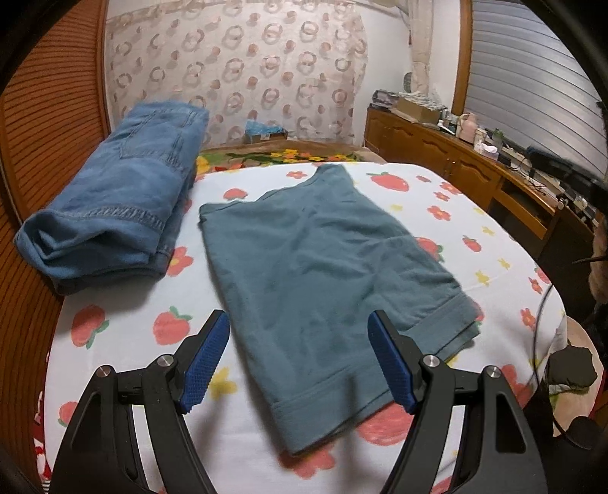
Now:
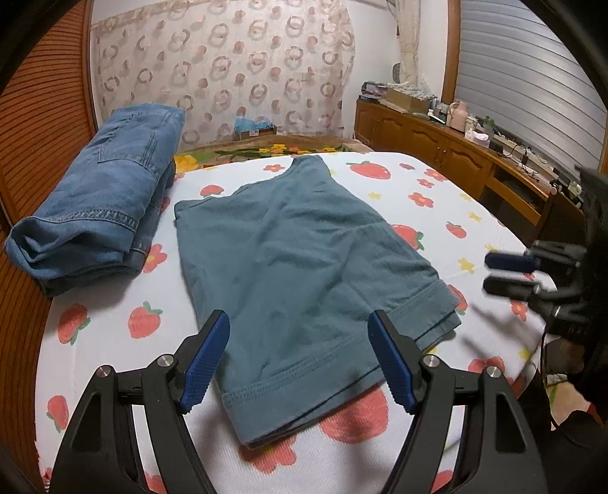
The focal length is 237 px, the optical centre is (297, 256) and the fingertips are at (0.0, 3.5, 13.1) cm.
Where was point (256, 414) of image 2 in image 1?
[307, 422]
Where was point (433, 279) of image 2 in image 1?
[457, 291]
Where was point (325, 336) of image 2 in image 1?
[363, 344]
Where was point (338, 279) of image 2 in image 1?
[371, 289]
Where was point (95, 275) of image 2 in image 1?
[115, 276]
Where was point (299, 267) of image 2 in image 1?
[333, 276]
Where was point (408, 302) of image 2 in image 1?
[435, 312]
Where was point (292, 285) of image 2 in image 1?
[327, 294]
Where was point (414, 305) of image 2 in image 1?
[440, 315]
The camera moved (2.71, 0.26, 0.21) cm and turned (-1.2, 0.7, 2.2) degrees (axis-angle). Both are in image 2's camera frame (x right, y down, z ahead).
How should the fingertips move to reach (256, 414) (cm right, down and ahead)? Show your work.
In image 1: (307, 422)
Lens distortion: too large to triangulate
Estimated depth ≈ 10.1 cm
Right of the camera ≈ -2.1 cm
Down from the camera ≈ 8.2 cm
From the fingertips = (right, down, depth) − fingertips = (-2.1, 8.2, 10.1) − (0.0, 3.5, 13.1) = (-2.1, 4.7, -3.0) cm
Between the fingers? no
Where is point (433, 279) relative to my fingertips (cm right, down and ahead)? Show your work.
In image 1: (457, 291)
Lens distortion: too large to triangulate
Estimated depth ≈ 18.2 cm
Right of the camera ≈ 11.9 cm
Down from the camera ≈ 2.0 cm
From the fingertips = (right, down, depth) − fingertips = (11.9, 2.0, 18.2) − (0.0, 3.5, 13.1) = (11.9, -1.5, 5.1) cm
Between the fingers? no
